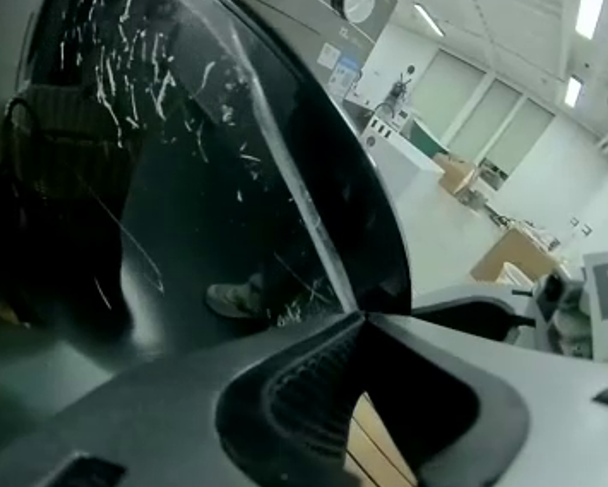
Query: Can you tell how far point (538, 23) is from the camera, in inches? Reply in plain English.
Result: Point (538, 23) appears at a camera distance of 58.5 in.
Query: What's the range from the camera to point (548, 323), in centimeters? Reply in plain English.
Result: Relative to the camera, point (548, 323) sits at a depth of 11.3 cm.
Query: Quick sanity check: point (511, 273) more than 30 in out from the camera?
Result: yes
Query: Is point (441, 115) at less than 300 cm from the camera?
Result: no
